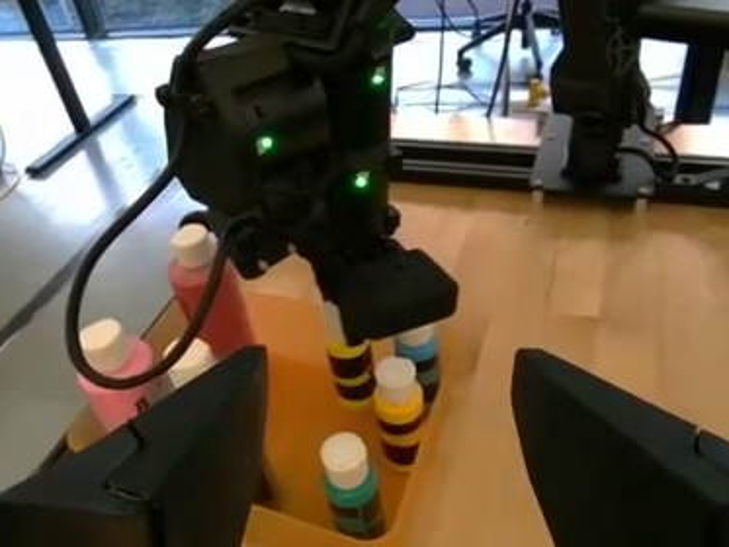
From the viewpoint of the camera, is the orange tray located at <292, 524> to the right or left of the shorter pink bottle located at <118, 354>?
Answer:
right
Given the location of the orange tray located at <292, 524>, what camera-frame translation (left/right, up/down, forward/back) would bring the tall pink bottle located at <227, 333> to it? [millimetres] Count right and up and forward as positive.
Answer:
+57, -113, -99
